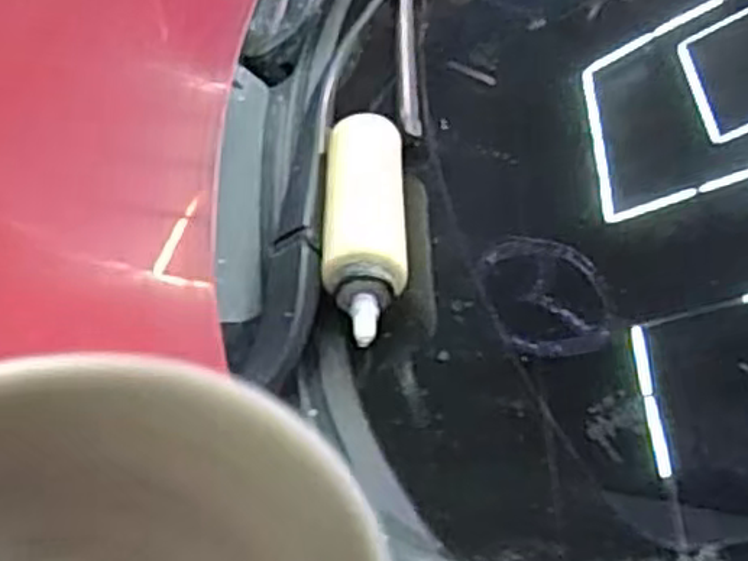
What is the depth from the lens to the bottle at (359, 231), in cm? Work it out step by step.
Edges: (365, 113), (364, 348)
Physical size across the line of sight ≈ 16.0 cm
Apparent size = sqrt((365 - 364)^2 + (348 - 113)^2) = 235 px
Focal length ≈ 920 px
Distance = focal length * physical size / apparent size = 920 * 16.0 / 235 = 62.6 cm
